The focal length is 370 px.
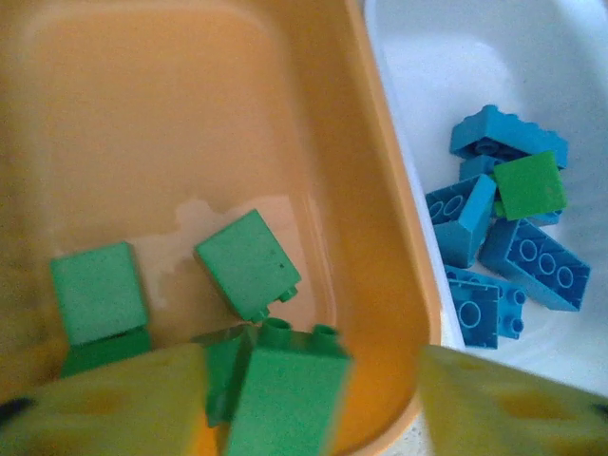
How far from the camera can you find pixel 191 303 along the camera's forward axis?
17.8cm

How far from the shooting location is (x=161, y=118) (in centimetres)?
18.7

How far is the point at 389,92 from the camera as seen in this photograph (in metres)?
0.155

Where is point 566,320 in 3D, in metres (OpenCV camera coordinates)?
(0.179, 0.064, 0.250)

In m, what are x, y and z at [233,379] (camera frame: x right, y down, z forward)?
(-0.018, 0.038, 0.093)

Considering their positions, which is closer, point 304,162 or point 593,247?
point 304,162

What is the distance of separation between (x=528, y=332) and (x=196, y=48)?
26.4 cm

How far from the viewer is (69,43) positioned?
0.597 feet

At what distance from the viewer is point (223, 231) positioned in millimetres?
158

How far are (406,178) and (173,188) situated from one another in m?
0.112

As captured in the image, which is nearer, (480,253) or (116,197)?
(116,197)

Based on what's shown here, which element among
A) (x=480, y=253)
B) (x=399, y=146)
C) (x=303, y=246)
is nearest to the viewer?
(x=399, y=146)

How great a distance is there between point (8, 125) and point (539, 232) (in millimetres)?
283

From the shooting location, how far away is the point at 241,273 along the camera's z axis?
0.156m

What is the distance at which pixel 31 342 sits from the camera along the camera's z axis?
14.2 cm

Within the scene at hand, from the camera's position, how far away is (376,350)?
17.4cm

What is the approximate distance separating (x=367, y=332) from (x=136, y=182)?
13.6cm
